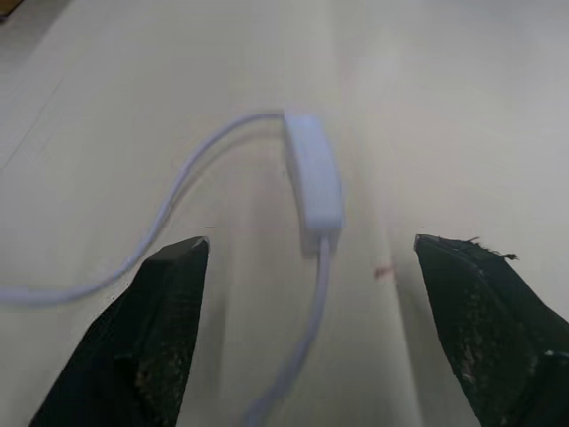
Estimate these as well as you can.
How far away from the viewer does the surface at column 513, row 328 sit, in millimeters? 61 millimeters
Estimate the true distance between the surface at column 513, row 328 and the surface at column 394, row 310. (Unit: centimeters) 5 centimeters
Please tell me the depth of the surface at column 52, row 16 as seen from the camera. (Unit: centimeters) 30 centimeters
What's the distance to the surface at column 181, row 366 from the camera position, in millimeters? 76 millimeters
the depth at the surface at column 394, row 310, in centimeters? 11 centimeters
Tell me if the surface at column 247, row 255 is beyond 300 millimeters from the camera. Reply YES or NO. NO
